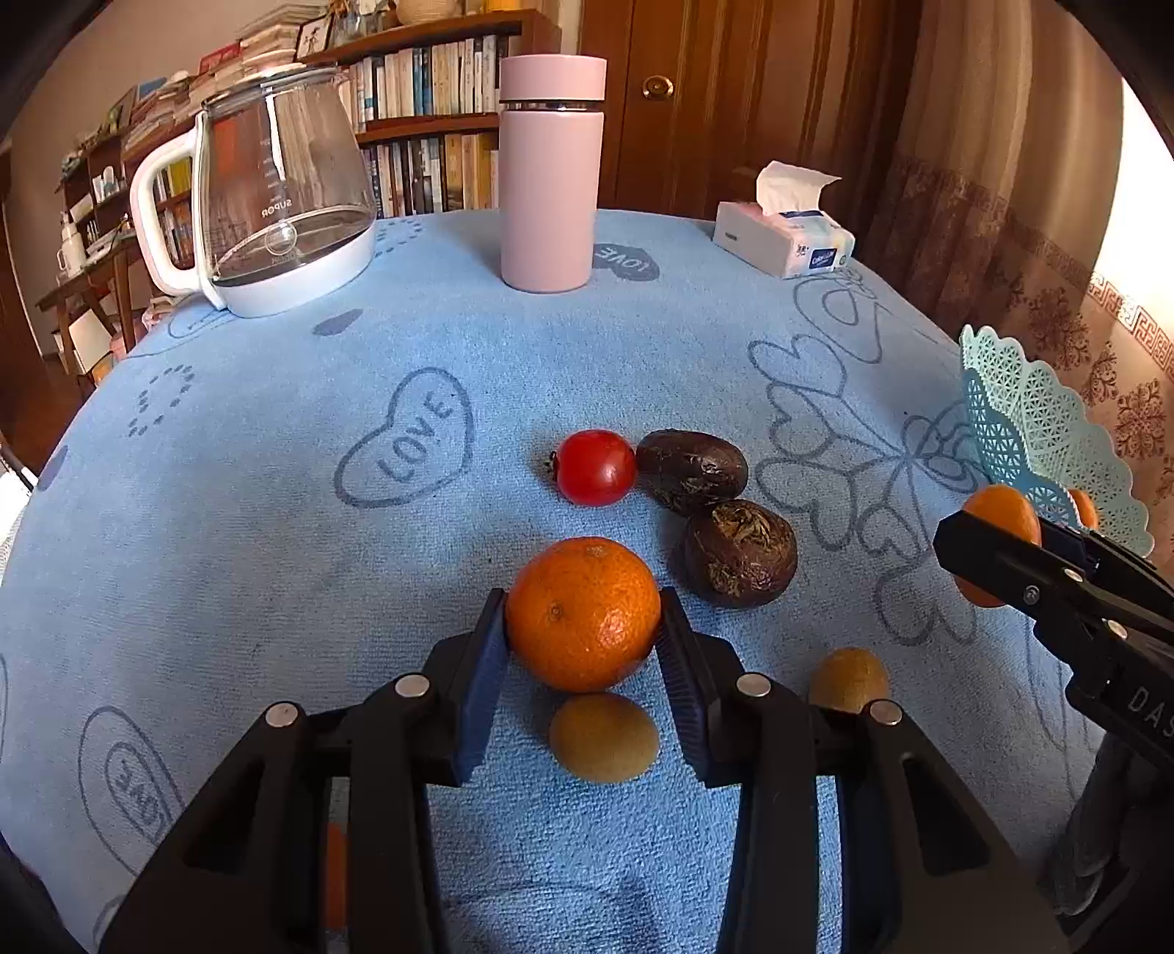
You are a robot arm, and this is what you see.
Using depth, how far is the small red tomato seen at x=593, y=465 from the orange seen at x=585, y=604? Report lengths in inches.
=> My estimate is 2.5 in.
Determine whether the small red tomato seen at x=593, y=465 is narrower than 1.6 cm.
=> no
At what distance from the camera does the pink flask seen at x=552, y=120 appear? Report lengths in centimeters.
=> Roughly 19.5 cm.
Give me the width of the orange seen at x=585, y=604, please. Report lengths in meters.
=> 0.039 m wide.
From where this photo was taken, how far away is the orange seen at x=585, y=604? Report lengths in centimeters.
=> Its depth is about 10.2 cm.
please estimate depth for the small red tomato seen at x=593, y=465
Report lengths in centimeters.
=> I'd estimate 15.5 cm.
